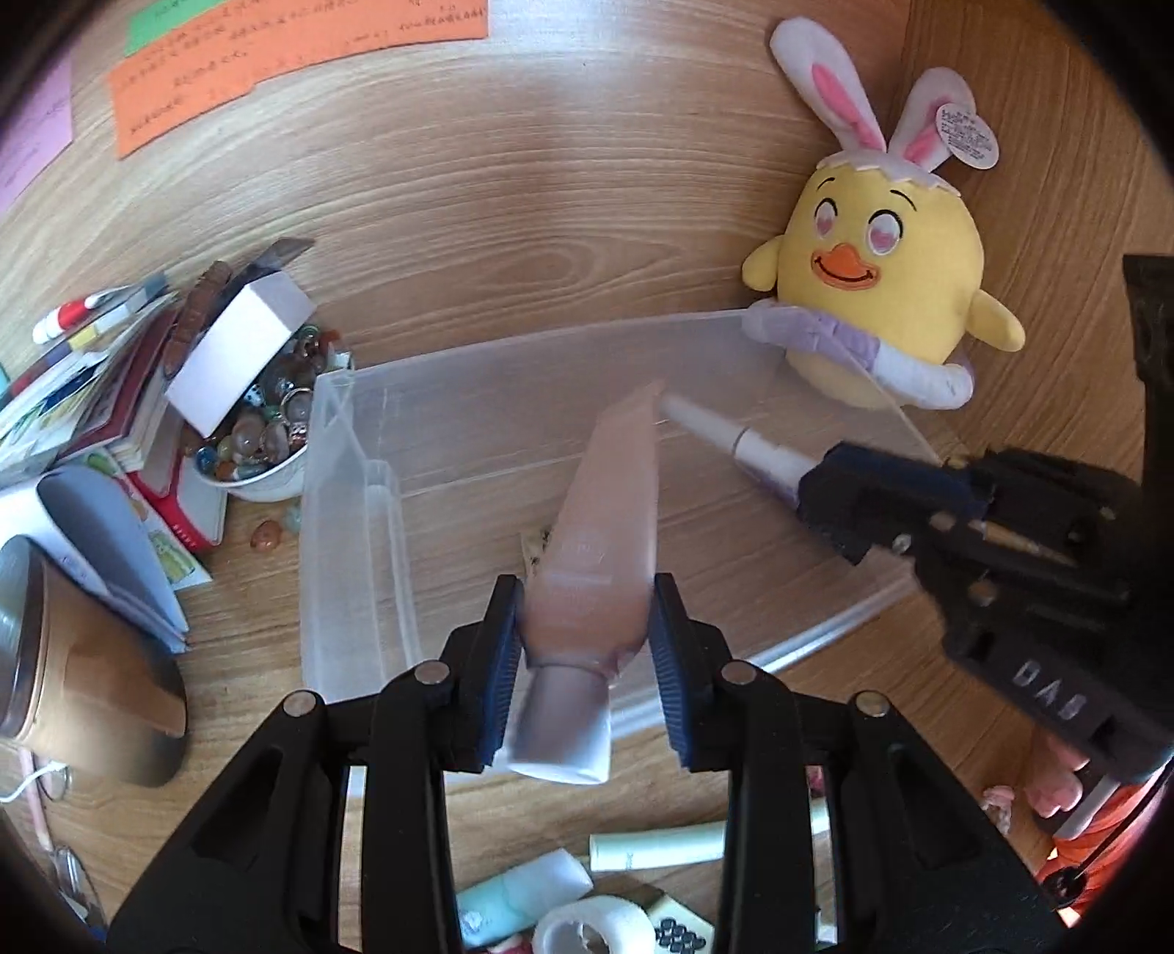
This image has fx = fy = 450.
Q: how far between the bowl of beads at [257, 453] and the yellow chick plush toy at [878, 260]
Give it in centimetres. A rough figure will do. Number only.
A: 35
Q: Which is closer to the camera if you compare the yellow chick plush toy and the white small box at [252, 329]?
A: white small box
